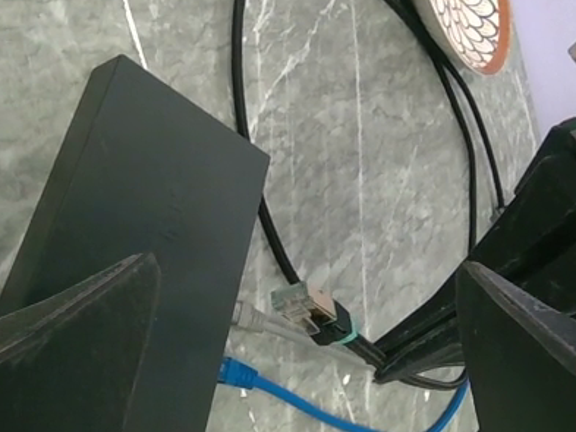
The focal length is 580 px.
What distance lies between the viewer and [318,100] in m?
0.402

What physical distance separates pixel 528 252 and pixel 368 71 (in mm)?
282

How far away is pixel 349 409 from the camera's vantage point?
0.386 meters

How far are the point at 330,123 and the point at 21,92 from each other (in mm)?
214

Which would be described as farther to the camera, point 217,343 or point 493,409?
point 217,343

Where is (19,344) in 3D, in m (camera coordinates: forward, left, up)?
(0.091, 0.041, -0.020)

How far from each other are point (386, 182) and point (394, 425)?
0.184 metres

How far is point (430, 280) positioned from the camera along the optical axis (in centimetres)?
48.3

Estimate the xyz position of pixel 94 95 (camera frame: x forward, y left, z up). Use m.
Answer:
(0.259, 0.085, 0.053)

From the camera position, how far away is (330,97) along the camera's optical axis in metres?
0.412

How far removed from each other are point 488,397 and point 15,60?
232mm

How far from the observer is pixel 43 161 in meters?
0.255

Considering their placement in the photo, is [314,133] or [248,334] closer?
[248,334]

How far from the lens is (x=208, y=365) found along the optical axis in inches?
10.79

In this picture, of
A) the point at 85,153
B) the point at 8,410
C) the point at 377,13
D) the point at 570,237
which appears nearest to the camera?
the point at 8,410

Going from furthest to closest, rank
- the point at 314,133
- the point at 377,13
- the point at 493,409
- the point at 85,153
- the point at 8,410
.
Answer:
the point at 377,13
the point at 314,133
the point at 85,153
the point at 493,409
the point at 8,410

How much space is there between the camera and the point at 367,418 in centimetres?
39.9

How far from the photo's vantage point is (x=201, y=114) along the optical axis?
0.289 metres

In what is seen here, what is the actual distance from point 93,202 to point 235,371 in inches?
4.53

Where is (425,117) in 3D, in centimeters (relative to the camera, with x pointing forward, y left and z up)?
(51.4, -12.6, 8.9)

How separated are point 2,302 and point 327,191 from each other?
0.729ft

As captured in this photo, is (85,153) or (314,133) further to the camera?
(314,133)

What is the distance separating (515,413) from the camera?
3.98 inches
